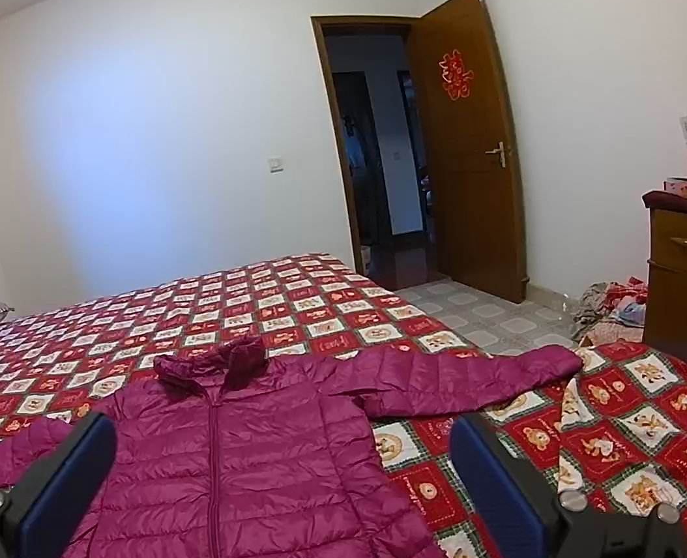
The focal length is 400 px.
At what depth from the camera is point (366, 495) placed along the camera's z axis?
317 millimetres

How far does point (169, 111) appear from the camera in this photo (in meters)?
2.061

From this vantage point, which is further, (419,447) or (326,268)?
(326,268)

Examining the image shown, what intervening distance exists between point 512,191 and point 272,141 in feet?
4.706

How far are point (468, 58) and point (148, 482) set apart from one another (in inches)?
98.64

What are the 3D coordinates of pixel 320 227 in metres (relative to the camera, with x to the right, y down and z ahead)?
(-0.140, -0.318, 2.503)

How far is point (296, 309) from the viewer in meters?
0.974

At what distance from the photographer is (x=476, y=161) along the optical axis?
2357mm

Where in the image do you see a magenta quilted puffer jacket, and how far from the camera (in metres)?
[240, 515], 0.297 metres

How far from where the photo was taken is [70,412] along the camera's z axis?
1.835 feet

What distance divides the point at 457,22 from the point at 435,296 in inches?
70.47

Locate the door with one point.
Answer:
(468, 144)

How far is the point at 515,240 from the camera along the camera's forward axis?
7.270 feet

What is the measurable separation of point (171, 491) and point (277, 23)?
2615 millimetres

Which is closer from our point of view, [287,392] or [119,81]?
[287,392]

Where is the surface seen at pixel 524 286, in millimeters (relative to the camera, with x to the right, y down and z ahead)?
(1104, 31, 2285)

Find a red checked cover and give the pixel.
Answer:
[650,444]

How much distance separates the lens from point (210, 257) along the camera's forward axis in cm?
230.0

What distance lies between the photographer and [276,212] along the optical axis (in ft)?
7.852

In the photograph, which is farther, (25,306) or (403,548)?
(25,306)
